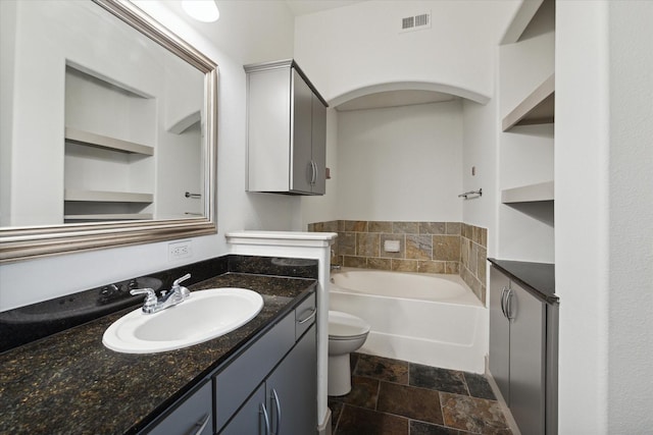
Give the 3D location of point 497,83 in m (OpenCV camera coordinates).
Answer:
(1.31, -1.03, 2.03)

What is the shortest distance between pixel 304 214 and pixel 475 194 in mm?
1671

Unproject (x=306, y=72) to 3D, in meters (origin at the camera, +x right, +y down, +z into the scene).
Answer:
(-0.19, -1.40, 2.57)

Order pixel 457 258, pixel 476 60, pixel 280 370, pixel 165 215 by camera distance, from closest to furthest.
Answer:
1. pixel 280 370
2. pixel 165 215
3. pixel 476 60
4. pixel 457 258

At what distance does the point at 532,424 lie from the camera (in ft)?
4.42

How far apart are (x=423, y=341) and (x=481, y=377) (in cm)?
47

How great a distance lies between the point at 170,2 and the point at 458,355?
296cm

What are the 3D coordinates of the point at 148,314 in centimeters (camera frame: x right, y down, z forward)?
(-63, 34, 94)

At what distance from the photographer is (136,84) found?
108cm

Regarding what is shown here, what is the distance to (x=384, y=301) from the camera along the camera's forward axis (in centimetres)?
242

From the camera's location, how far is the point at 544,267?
1819 mm

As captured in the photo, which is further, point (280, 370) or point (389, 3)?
point (389, 3)

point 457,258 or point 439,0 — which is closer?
point 439,0

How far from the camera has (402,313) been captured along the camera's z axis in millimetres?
2371

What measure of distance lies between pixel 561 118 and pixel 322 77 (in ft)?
6.35

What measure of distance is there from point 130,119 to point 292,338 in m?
1.10

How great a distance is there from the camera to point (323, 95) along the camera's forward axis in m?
2.52

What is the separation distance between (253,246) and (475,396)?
6.10ft

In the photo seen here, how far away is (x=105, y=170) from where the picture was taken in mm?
978

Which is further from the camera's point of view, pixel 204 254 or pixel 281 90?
pixel 281 90

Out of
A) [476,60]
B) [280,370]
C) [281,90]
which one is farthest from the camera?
[476,60]

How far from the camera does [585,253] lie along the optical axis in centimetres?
98

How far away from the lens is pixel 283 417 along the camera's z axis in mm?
1017
